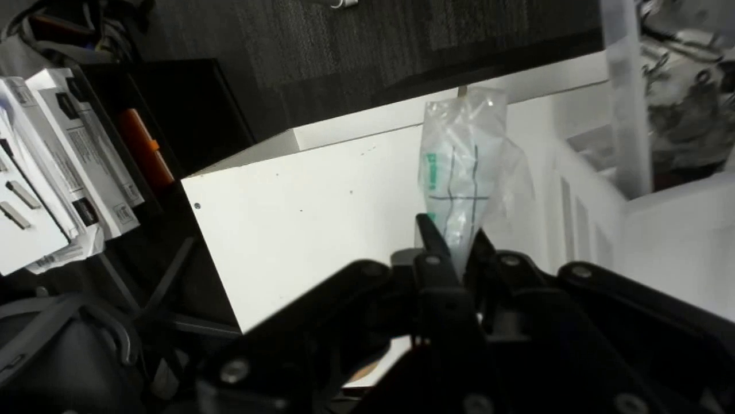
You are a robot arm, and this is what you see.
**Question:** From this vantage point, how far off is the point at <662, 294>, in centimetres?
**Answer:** 11.1cm

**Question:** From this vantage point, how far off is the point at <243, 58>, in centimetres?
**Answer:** 120.4cm

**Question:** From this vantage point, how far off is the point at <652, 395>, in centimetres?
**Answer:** 7.1cm

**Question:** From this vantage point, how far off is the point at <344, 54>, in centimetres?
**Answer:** 114.1cm

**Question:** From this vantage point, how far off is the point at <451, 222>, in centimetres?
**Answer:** 14.6cm

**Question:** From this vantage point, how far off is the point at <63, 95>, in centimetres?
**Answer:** 75.0cm

